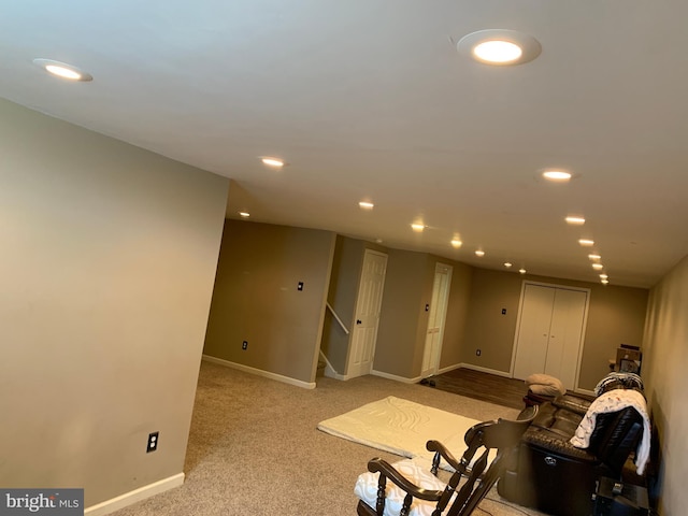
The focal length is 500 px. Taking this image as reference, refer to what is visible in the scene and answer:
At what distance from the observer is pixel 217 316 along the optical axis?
727cm

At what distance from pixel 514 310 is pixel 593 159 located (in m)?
8.99

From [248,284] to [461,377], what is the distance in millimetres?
4563

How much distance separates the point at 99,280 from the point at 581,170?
246 cm

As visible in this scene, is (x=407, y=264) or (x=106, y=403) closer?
(x=106, y=403)

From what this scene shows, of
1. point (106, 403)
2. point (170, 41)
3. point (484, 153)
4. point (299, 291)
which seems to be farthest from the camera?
point (299, 291)

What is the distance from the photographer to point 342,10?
1.06 meters

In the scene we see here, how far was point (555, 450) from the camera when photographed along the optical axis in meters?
3.86

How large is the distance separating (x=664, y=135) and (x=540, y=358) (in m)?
9.33

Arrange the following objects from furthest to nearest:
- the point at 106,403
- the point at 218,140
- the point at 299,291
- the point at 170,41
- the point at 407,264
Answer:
1. the point at 407,264
2. the point at 299,291
3. the point at 106,403
4. the point at 218,140
5. the point at 170,41

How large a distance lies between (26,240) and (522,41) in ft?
7.75

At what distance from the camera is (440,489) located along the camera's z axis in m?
2.87

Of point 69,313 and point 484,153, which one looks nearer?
point 484,153

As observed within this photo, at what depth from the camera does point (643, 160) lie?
70.9 inches

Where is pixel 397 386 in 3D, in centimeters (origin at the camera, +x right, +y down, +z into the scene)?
(80, 192, 754)

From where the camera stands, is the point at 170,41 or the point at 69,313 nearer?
the point at 170,41

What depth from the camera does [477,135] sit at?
70.0 inches

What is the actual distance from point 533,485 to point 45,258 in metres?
3.72

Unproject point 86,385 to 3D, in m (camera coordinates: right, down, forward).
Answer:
(-1.42, 0.70, 2.77)

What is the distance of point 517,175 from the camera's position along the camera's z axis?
226cm

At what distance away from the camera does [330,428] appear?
5023mm

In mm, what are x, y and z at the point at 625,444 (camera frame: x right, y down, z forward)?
(1998, 1326, 3580)

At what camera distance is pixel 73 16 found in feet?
4.21
